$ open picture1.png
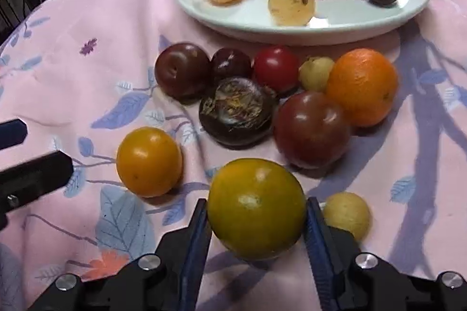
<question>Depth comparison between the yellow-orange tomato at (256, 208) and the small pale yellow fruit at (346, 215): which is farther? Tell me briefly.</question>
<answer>That's the small pale yellow fruit.</answer>
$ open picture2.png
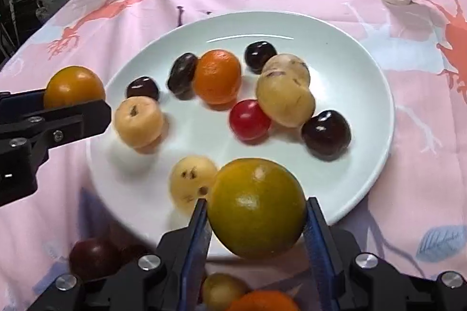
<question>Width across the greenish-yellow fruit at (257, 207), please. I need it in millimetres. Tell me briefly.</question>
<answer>My estimate is 37 millimetres.</answer>
